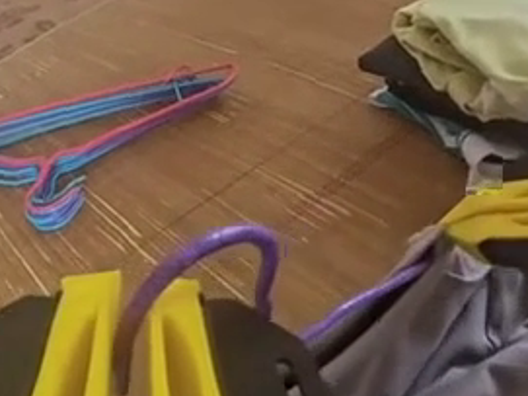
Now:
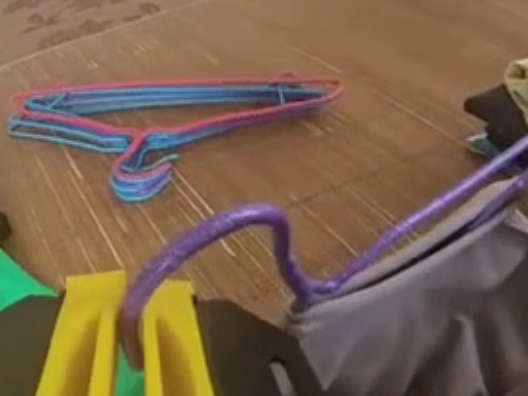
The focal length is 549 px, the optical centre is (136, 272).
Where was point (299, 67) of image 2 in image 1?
[194, 56]
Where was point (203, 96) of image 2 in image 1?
[104, 108]
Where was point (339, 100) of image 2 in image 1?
[238, 82]
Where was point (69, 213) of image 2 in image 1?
out of view
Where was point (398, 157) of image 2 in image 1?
[304, 128]
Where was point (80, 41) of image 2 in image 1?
out of view
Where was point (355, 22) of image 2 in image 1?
out of view
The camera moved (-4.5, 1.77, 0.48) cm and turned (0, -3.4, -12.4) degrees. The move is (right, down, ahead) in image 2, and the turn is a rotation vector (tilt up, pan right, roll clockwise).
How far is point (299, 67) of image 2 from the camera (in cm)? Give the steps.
Same point in image 1: (194, 56)
Lens distortion: too large to triangulate
Depth by eye ≈ 82.6 cm
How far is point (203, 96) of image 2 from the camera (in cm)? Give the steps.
Same point in image 1: (104, 108)
Lens distortion: too large to triangulate
Depth by eye ≈ 76.6 cm
